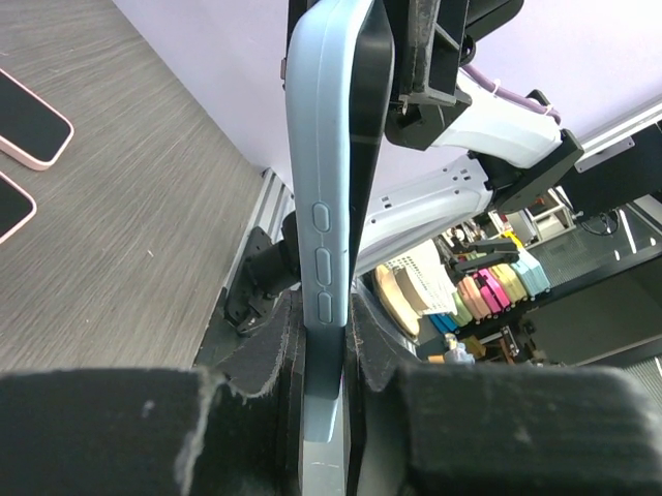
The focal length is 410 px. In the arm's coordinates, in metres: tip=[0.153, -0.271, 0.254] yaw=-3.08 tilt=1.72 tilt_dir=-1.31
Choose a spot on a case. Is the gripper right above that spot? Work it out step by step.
Case: at (318, 156)
Going straight down, the gripper lands: left of the image
Offset right in the image ≈ -0.056 m (measured parallel to the ground, though from here the point appears right of the landing spot)
Offset up in the image ≈ -0.035 m
Image right, in the arm's axes = (cos(yaw), sin(yaw)) = (cos(-3.08), sin(-3.08)) = (-0.998, -0.062)
Image up, in the arm's axes = (-sin(yaw), cos(yaw)) = (0.062, -0.998)
Move = offset right × image right + offset up × image up = -0.056 × (-0.998, -0.062) + (-0.035) × (0.062, -0.998) = (0.054, 0.038) m
Goal = tip + move = (0.153, -0.271) + (0.054, 0.038) = (0.207, -0.233) m
Length of the move = √(0.054² + 0.038²) = 0.066 m
Lined up (within 0.02 m)? 0.066 ≥ 0.02, so no
